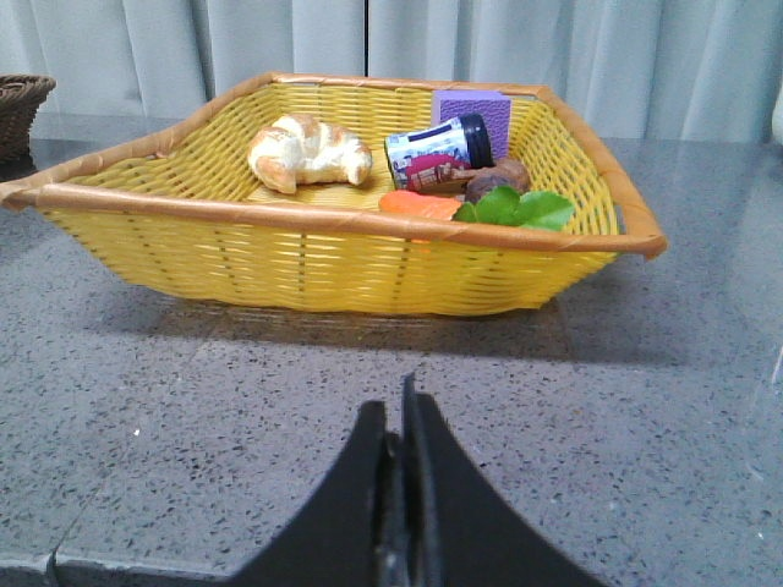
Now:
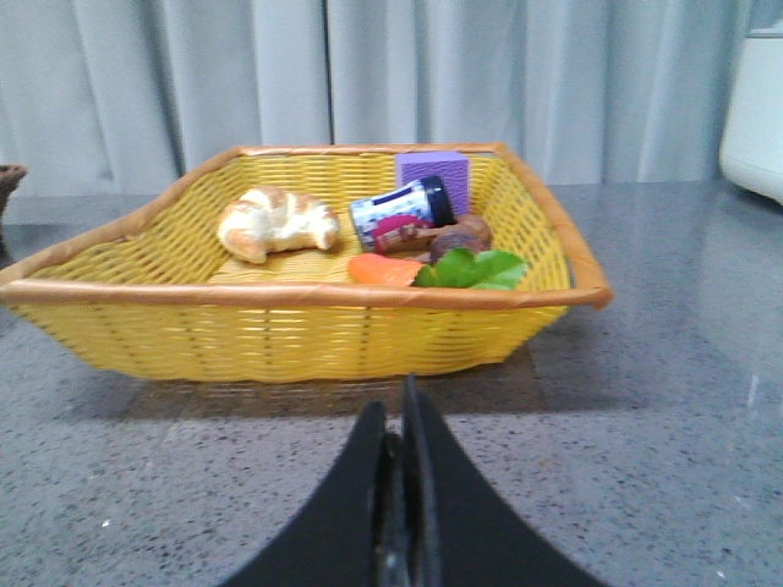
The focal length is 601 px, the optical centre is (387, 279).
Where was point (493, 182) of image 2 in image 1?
[534, 127]
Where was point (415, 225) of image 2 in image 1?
[451, 165]
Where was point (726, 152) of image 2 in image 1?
[778, 114]
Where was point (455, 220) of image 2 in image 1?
[493, 163]
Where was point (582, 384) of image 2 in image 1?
[620, 337]
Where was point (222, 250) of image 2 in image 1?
[251, 177]
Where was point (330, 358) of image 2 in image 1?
[365, 290]
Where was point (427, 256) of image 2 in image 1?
[462, 198]
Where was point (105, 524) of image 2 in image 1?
[136, 432]
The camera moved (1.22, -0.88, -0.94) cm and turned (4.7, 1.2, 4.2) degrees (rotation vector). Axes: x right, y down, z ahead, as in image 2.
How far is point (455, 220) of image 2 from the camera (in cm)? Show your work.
Match in image 1: (493, 163)
Lens distortion: small
Corrected for the turn = (493, 163) rotated by (-4.7, -1.2, -4.2) degrees = (472, 207)
Parallax in x = 472 - 455 = 17 px
Pixels from centre = 472 - 387 = 85 px
Depth = (focal length * move right - pixels from centre * move ahead) / parallax = (601 * 1.22 - 85 * (-0.94)) / 17 = (733.22 - (-79.9)) / 17 = 813.12 / 17 = 47.8 cm
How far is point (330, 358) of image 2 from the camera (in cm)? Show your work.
Match in image 1: (365, 290)
Lens distortion: small
Corrected for the turn = (365, 290) rotated by (-4.7, -1.2, -4.2) degrees = (355, 342)
Parallax in x = 355 - 330 = 25 px
Pixels from centre = 355 - 387 = -32 px
Depth = (focal length * move right - pixels from centre * move ahead) / parallax = (601 * 1.22 - (-32) * (-0.94)) / 25 = (733.22 - 30.08) / 25 = 703.14 / 25 = 28.1 cm
